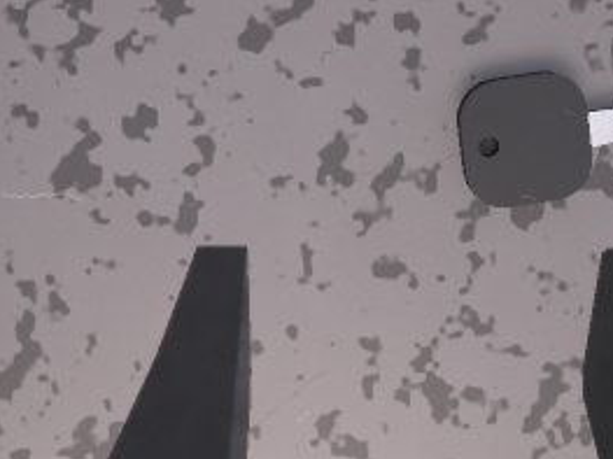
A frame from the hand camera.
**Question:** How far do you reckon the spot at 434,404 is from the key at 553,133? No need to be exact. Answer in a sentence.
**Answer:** The Euclidean distance from the spot at 434,404 to the key at 553,133 measures 0.06 metres.

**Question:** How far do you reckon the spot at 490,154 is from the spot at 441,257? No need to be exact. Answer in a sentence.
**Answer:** The Euclidean distance from the spot at 490,154 to the spot at 441,257 measures 0.02 metres.

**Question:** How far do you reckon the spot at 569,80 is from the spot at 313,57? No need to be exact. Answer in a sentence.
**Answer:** The Euclidean distance from the spot at 569,80 to the spot at 313,57 measures 0.05 metres.

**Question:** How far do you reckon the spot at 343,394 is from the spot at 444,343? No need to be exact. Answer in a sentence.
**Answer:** The Euclidean distance from the spot at 343,394 to the spot at 444,343 measures 0.02 metres.

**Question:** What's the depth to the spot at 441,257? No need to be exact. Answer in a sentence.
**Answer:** Looking through the camera, the spot at 441,257 is about 0.23 metres away.

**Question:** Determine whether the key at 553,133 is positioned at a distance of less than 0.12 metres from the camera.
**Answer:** Nope

